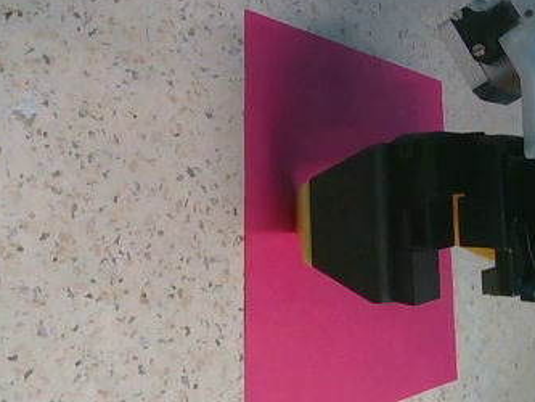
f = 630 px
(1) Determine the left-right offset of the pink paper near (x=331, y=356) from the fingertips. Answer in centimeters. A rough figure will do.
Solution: Roughly 4 centimeters to the right for the pink paper near (x=331, y=356).
